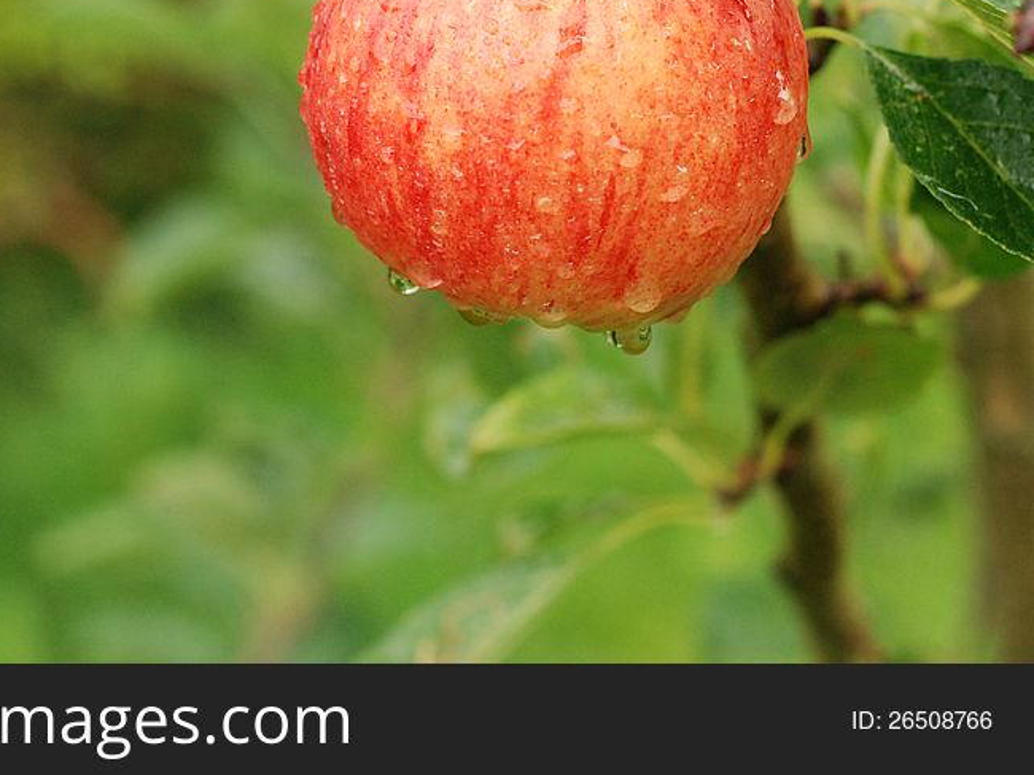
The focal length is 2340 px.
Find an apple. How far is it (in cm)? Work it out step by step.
Position in the image: (559, 97)
Edge pixels: (306, 93), (802, 107)
Size in pixels = √((802 − 306)² + (107 − 93)²) = 496 px
Actual size ≈ 6.5 cm
Depth = focal length × actual size / size in pixels = 2340 × 6.5 / 496 = 30.7 cm
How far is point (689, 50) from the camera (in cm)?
30.3
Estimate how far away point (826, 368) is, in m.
0.388
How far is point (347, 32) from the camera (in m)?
0.317
